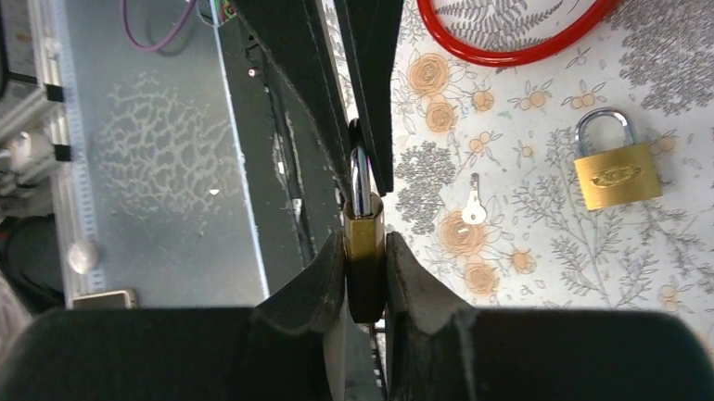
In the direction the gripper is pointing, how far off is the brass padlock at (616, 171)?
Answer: The brass padlock at (616, 171) is 10.9 centimetres ahead.
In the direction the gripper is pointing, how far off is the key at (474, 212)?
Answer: The key at (474, 212) is 12.7 centimetres ahead.
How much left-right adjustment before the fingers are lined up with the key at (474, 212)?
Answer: 9.1 centimetres right, approximately.
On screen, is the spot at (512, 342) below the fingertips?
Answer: Yes.
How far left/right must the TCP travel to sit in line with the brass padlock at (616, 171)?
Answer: Roughly 17.5 centimetres right for the brass padlock at (616, 171).
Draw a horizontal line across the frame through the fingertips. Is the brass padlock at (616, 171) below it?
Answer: No.
